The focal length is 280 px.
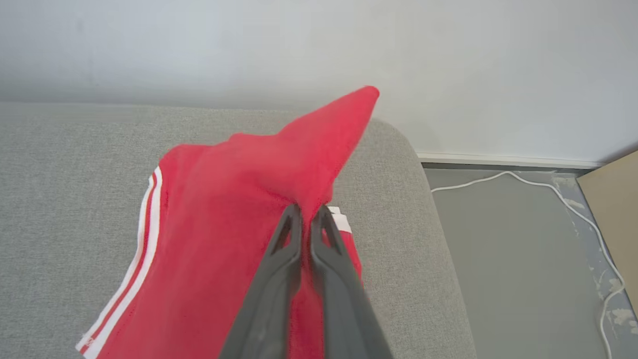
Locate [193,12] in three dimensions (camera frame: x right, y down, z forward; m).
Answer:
(-0.145, -0.192, 0.321)

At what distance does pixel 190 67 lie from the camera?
389mm

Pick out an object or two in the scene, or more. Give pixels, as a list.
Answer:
- red shirt (219, 264)

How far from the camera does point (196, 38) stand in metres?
0.350

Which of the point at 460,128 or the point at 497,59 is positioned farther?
the point at 460,128

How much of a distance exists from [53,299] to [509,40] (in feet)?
1.888

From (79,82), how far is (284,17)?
318 mm

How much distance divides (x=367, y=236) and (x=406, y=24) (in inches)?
10.42

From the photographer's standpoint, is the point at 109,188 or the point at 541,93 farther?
the point at 541,93

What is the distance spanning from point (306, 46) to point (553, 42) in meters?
0.344

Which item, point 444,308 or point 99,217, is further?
point 444,308

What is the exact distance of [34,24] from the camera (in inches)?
12.28

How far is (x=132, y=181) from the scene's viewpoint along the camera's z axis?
0.274m

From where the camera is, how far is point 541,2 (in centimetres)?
33.1

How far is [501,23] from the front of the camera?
355 mm

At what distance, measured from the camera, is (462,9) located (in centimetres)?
33.6

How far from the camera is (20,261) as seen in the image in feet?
0.717

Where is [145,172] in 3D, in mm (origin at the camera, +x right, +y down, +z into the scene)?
(-176, -7, 282)
